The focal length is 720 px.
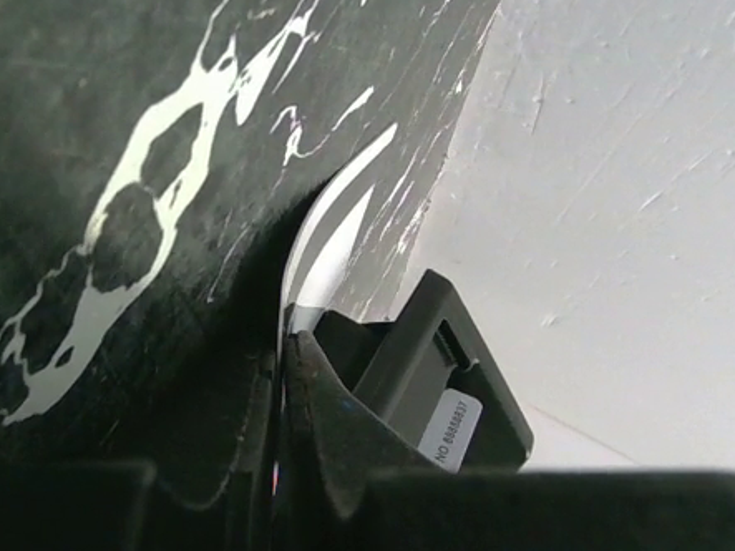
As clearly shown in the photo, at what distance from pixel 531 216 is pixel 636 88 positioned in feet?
0.407

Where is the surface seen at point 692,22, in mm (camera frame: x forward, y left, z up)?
(249, -108, 85)

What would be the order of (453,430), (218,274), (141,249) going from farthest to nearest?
(453,430) → (218,274) → (141,249)

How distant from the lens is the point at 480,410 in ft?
0.687

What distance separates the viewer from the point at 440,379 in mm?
204

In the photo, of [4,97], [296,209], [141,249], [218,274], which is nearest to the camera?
[4,97]

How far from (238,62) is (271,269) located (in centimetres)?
6.4

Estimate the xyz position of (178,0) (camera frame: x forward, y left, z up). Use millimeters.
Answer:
(59, 16, 23)

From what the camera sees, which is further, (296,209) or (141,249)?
(296,209)

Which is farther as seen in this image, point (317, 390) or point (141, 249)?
point (317, 390)

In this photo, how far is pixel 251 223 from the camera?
11.1 cm

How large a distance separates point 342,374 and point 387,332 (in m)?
0.020

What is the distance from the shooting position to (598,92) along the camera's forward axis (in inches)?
11.77

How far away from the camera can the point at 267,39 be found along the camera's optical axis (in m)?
0.081

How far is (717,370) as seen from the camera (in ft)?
1.460

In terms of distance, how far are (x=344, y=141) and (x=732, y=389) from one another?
1.291 feet

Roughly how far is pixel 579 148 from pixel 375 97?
8.24 inches

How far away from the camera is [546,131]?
335 mm

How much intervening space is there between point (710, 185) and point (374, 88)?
22.2 cm

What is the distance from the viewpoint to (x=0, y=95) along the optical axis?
0.044 m

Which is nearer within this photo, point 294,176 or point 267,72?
point 267,72

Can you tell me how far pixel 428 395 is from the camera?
0.195 m

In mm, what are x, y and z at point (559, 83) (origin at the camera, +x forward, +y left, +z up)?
(304, -78, 79)
